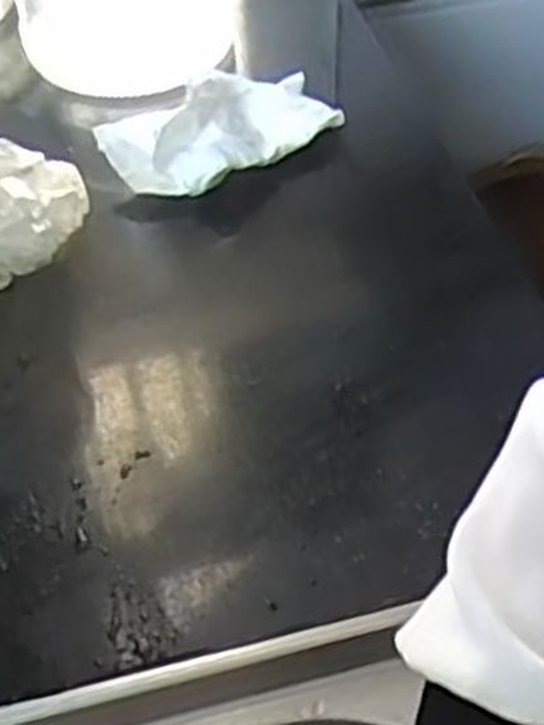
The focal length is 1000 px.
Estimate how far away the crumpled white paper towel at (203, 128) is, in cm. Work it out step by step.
Opposite edges: (111, 168), (305, 76)
Physical size: about 14.3 cm
Size in pixels = sqrt((305 - 111)^2 + (168 - 76)^2) = 215 px
Distance from the camera = focal length * physical size / size in pixels = 1000 * 14.3 / 215 = 66.5 cm
